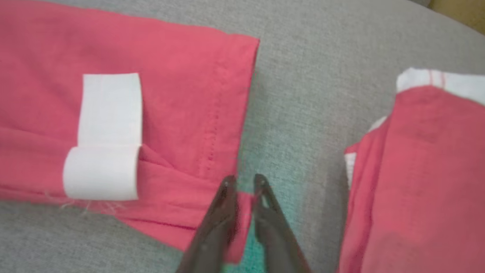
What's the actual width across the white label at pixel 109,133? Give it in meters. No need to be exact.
0.03m wide.
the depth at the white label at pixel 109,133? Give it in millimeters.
103mm from the camera.
